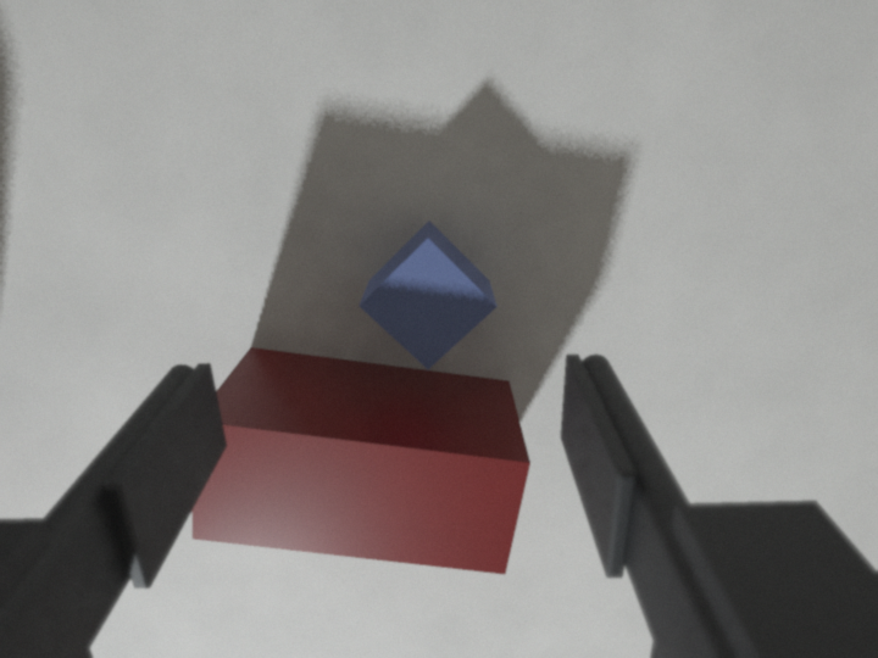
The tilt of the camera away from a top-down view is 20°.
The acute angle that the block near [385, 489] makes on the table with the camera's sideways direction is 8°.
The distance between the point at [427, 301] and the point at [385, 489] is 6.0 cm.
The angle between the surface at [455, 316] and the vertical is 90°.
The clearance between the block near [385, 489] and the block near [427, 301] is 1.4 cm.
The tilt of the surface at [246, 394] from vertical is 0°.
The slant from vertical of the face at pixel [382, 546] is 90°.
